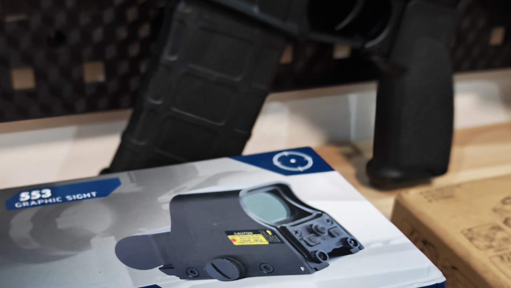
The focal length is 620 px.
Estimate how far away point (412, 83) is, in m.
0.380
